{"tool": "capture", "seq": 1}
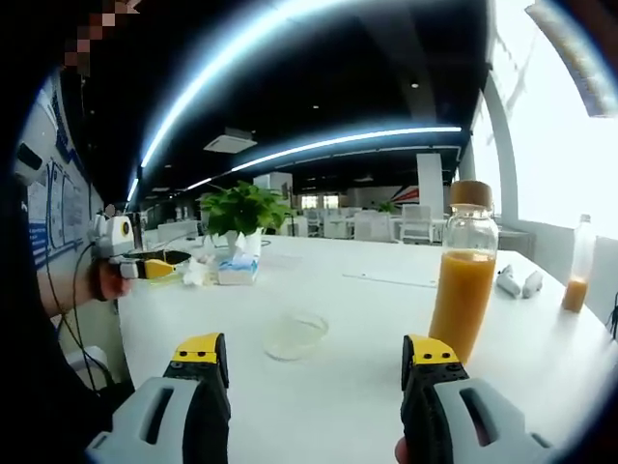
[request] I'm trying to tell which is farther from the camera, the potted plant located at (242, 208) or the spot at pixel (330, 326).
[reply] The potted plant located at (242, 208).
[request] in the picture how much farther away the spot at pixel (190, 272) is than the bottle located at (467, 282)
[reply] 33.4 cm.
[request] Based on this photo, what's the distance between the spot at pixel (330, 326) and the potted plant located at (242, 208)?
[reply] 53.0 cm.
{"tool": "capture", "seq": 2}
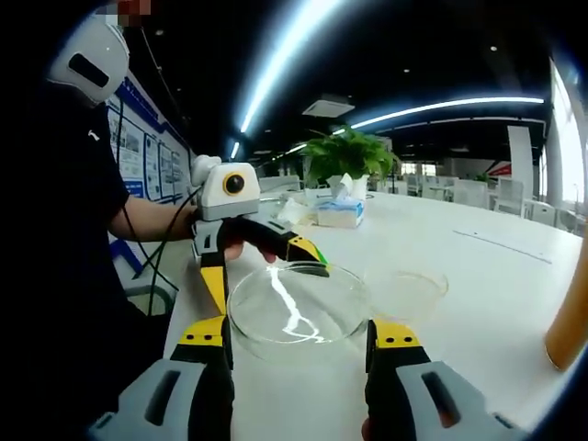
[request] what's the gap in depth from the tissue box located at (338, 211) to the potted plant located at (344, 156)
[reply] 15.1 cm.
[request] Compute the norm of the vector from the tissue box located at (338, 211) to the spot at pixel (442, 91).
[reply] 412.2 cm.
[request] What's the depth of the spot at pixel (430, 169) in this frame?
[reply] 402.8 cm.
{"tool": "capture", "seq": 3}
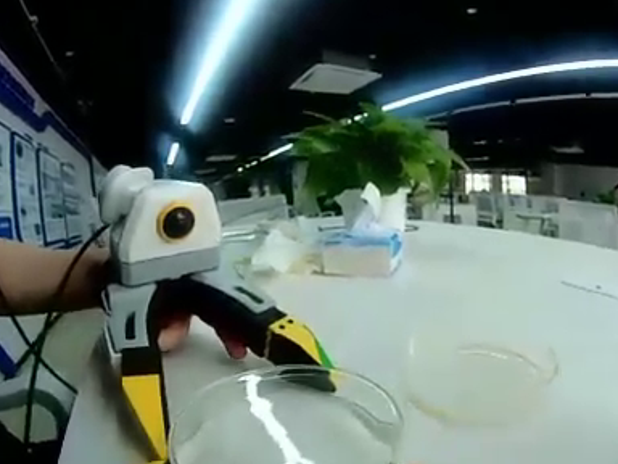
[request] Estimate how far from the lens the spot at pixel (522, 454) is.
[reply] 10.8 cm.
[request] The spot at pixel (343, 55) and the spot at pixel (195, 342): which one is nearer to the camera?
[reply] The spot at pixel (195, 342).
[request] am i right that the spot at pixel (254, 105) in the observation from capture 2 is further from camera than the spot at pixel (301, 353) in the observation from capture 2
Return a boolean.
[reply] True
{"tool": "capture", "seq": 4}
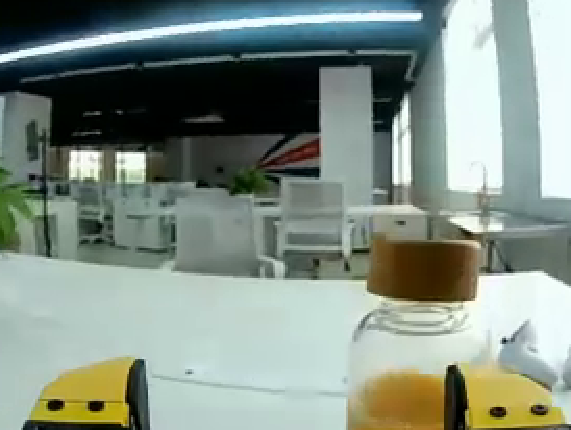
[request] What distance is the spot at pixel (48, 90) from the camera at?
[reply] 502.2 cm.
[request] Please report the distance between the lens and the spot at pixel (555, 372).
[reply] 41.6 cm.
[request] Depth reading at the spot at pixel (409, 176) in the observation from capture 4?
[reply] 501.4 cm.
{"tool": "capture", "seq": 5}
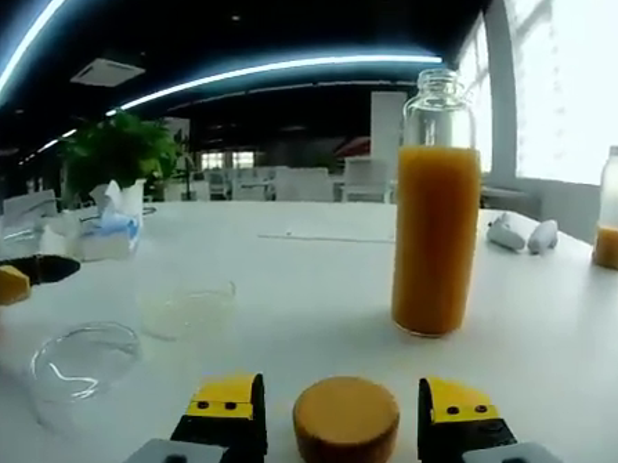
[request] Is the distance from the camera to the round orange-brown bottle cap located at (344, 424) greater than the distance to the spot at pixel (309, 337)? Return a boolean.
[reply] False
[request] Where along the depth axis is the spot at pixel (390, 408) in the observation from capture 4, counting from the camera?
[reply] 17.2 cm.
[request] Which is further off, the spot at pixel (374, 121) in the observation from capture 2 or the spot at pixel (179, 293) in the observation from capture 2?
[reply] The spot at pixel (374, 121) in the observation from capture 2.
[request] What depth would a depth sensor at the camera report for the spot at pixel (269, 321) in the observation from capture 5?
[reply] 24.7 cm.
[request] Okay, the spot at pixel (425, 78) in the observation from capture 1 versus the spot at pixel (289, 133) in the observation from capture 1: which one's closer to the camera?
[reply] The spot at pixel (425, 78) in the observation from capture 1.
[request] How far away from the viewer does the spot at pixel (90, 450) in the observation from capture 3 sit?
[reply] 12.2 cm.
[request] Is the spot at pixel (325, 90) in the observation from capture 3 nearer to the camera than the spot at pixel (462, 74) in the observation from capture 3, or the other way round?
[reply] The spot at pixel (462, 74) in the observation from capture 3.
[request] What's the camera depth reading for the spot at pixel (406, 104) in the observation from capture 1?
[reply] 269.7 cm.
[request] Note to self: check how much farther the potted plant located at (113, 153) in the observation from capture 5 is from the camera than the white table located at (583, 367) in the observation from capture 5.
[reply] 43.5 cm.
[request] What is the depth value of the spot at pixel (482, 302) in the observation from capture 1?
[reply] 15.5 cm.
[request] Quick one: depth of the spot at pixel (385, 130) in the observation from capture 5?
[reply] 464.6 cm.
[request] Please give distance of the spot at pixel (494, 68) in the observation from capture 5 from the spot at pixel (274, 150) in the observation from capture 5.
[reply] 381.0 cm.
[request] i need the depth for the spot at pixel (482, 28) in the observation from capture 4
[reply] 283.7 cm.
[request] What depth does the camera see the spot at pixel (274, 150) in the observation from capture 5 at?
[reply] 508.5 cm.
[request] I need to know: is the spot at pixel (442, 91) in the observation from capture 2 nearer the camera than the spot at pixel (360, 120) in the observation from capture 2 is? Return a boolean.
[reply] True
